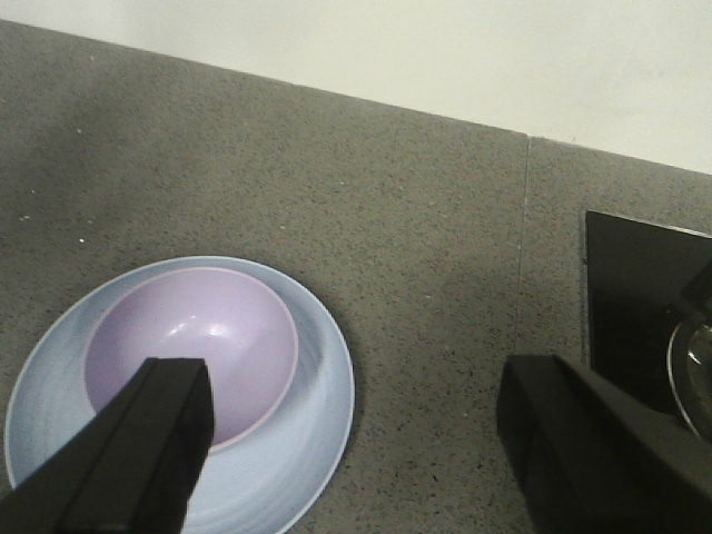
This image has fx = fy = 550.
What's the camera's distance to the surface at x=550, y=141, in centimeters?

Estimated at 62.0 centimeters.

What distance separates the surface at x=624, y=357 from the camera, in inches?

Looks like 17.6 inches.

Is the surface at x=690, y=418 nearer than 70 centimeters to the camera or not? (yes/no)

yes

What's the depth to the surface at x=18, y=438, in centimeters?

Looks like 34.9 centimeters.

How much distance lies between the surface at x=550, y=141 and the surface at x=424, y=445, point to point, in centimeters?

38.6 centimeters

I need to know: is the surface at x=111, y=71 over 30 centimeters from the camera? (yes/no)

yes

